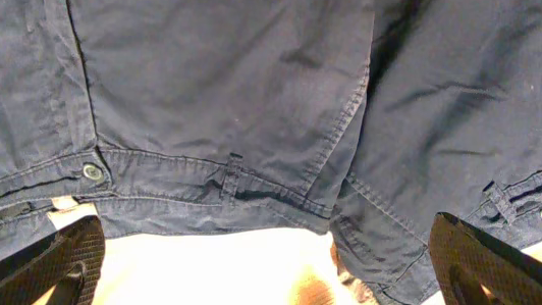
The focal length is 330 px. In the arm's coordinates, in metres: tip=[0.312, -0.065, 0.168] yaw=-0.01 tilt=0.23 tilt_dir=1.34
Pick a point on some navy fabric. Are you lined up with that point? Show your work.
Navy fabric: pixel (329, 84)
Going straight down, the gripper lands at: (253, 118)
Gap right in the picture: about 0.060 m
Gap up in the picture: about 0.029 m
Picture right, in the arm's axes = (cos(yaw), sin(yaw)) = (cos(-0.01), sin(-0.01)) = (1.000, -0.010)
Picture up, in the arm's axes = (-sin(yaw), cos(yaw)) = (0.010, 1.000)
Move = gap right * picture right + gap up * picture up = 0.060 * (1.000, -0.010) + 0.029 * (0.010, 1.000) = (0.060, 0.028) m
Goal = tip + move = (0.312, -0.065) + (0.060, 0.028) = (0.372, -0.037) m
Length of the move = sqrt(0.060^2 + 0.028^2) = 0.066 m
Lined up (within 0.02 m)? 0.066 >= 0.02, so no
